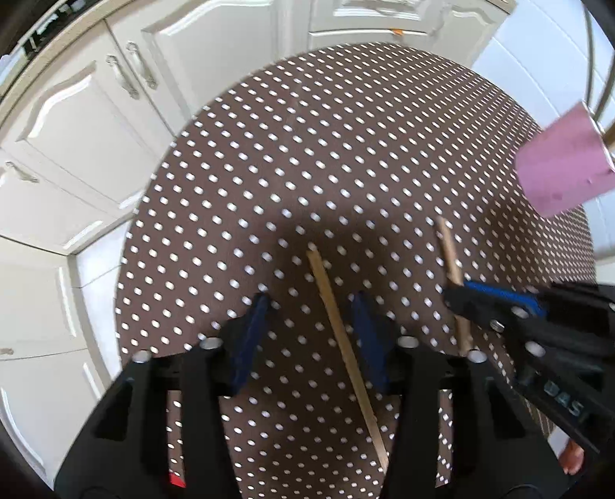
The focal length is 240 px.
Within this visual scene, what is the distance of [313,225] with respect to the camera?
11.9 cm

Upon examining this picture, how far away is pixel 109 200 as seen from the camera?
556 mm

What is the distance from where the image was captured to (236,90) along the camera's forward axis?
13.3cm

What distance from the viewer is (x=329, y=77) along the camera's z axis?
0.454ft

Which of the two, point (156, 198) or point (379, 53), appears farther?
point (379, 53)

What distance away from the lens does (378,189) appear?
12.4 cm

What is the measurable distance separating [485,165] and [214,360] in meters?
0.202

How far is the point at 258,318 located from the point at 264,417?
0.192ft

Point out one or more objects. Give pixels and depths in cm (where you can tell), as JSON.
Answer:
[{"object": "brown polka-dot table", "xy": [347, 134], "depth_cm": 12.9}, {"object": "pink cup-like holder", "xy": [564, 165]}]

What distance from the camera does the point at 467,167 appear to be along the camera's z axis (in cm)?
13.2

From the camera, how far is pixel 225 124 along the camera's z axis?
126 millimetres

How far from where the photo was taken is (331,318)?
0.111 meters

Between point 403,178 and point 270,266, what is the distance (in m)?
0.089

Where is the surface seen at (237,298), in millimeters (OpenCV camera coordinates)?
(-34, 24, 111)

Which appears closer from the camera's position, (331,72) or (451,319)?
(451,319)

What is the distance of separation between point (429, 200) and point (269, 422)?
0.504 ft

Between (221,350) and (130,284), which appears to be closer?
(221,350)

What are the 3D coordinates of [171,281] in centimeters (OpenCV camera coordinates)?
(-7.1, 1.7, 11.0)
